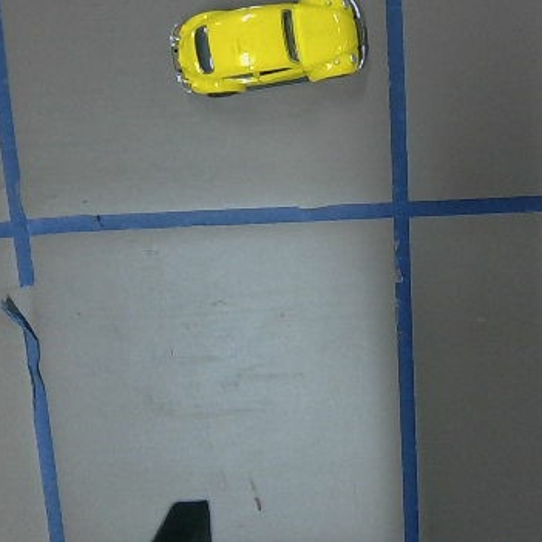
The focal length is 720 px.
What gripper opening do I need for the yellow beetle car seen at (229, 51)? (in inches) 1.7 in
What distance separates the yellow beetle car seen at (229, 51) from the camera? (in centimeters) 40.4 cm
